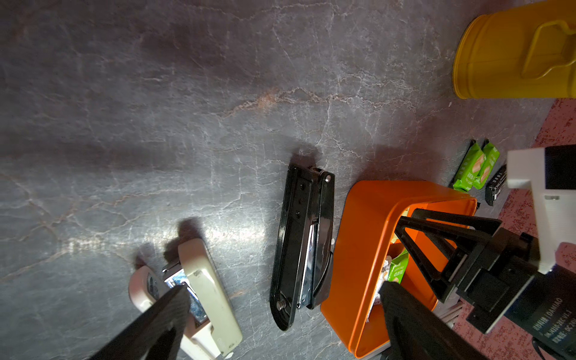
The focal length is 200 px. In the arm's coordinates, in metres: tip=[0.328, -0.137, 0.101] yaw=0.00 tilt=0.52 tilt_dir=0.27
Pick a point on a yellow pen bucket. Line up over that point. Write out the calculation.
Yellow pen bucket: at (514, 59)
Spot straight below the gripper: (234, 210)
Gap right in the picture ~ 0.284 m
Gap up in the picture ~ 0.117 m
Picture right, in the arm's axes = (cos(yaw), sin(yaw)) = (cos(0.00), sin(0.00)) = (1.000, 0.000)
Picture up, in the arm's axes = (-sin(yaw), cos(yaw)) = (0.000, 1.000)
Move = gap right * picture right + gap up * picture up = 0.284 * (1.000, 0.000) + 0.117 * (0.000, 1.000) = (0.284, 0.117) m
Goal = tip + move = (0.328, -0.137) + (0.284, 0.117) = (0.612, -0.020) m
Distance to move = sqrt(0.284**2 + 0.117**2) = 0.307 m
Lined up to begin with (within 0.02 m)? 0.307 >= 0.02, so no
